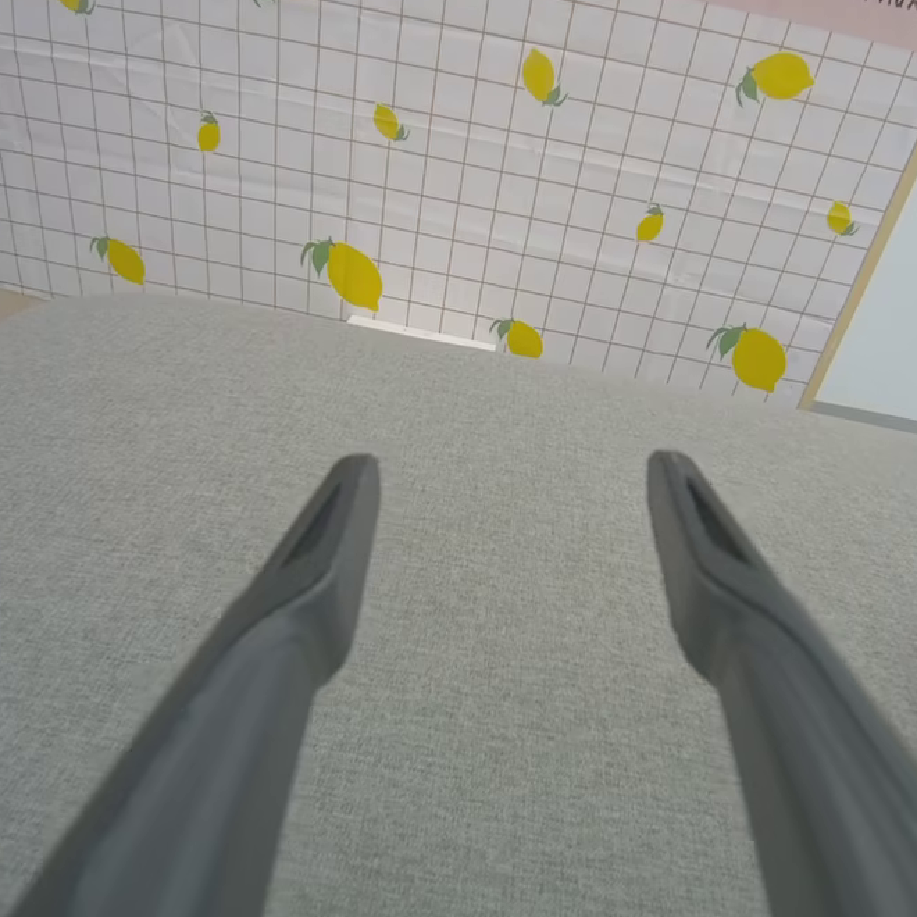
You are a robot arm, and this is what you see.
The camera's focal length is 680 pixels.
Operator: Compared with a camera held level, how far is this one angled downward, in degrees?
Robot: 37
